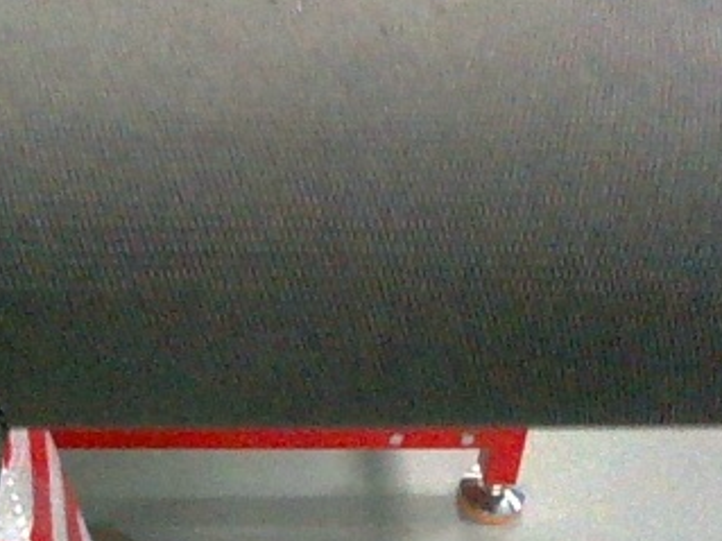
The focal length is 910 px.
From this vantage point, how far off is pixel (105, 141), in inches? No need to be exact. approx. 7 inches
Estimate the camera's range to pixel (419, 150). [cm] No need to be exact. approx. 19 centimetres
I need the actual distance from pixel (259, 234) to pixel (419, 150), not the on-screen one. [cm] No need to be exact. approx. 4 centimetres
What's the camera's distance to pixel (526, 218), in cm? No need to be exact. approx. 19 centimetres
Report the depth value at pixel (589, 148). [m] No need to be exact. approx. 0.19 metres
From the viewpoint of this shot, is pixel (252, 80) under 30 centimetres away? yes
